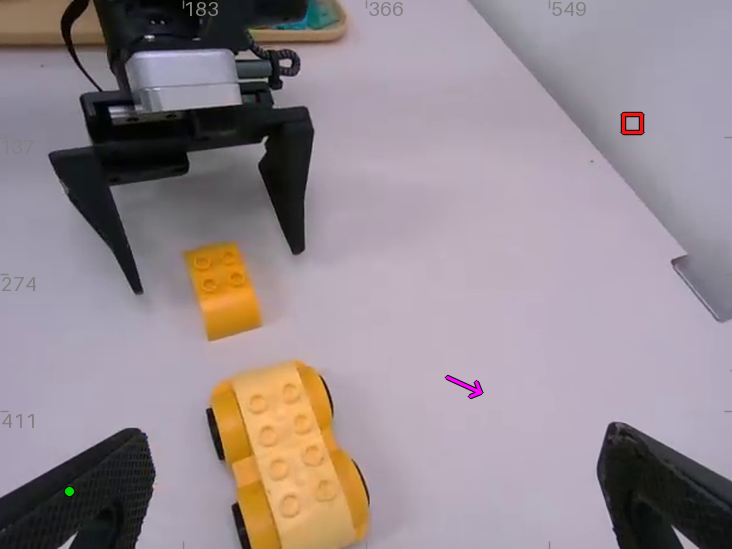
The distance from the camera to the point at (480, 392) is 29.2 centimeters.
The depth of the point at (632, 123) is 46.6 centimeters.
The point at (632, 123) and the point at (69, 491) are 53.9 centimeters apart.
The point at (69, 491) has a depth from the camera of 7.0 centimeters.
